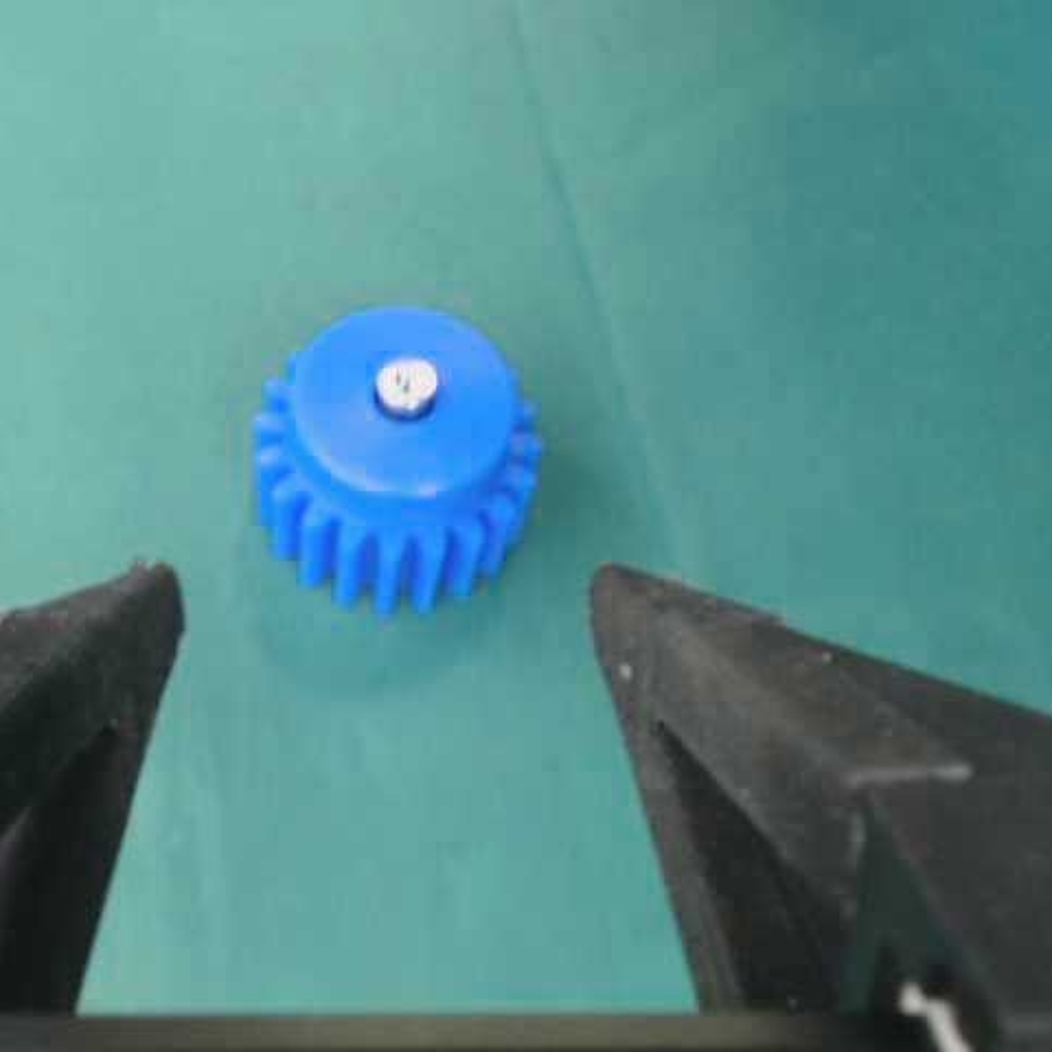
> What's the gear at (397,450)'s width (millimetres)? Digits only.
64
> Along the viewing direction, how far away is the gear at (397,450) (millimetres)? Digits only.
300
